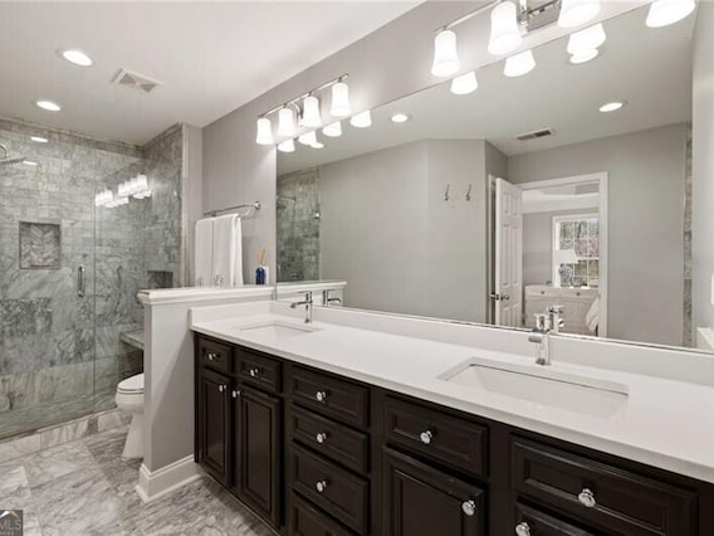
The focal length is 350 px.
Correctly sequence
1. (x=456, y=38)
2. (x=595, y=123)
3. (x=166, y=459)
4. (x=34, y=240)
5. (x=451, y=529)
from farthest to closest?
(x=34, y=240) → (x=166, y=459) → (x=456, y=38) → (x=595, y=123) → (x=451, y=529)

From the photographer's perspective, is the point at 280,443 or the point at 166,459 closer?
the point at 280,443

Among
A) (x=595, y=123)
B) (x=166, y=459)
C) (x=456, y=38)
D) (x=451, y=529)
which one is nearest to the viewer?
(x=451, y=529)

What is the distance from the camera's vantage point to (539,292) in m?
1.40

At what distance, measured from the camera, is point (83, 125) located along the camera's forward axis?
2829 millimetres

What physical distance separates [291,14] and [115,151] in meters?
2.45

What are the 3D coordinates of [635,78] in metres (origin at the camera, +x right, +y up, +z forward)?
(0.94, 0.64, 1.21)

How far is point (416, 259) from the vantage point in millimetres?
1690

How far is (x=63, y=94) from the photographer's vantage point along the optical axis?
2.36 m

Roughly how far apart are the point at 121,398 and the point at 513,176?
2606mm

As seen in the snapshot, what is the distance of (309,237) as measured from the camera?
7.23 ft

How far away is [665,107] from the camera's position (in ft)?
3.85

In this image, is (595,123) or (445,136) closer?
(595,123)

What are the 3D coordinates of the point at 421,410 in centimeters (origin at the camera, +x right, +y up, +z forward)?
(19, -42, 102)

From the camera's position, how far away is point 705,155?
109 cm

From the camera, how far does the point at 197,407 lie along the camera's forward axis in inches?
77.8

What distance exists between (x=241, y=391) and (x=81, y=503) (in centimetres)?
113

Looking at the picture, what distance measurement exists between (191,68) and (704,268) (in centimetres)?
264

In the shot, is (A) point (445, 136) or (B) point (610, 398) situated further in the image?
(A) point (445, 136)

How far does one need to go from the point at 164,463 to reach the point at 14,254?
2.06m

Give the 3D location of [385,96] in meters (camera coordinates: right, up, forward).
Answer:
(0.14, 0.89, 1.80)

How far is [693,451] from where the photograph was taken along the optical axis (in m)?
0.69

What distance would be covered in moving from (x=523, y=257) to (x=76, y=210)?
11.1 ft
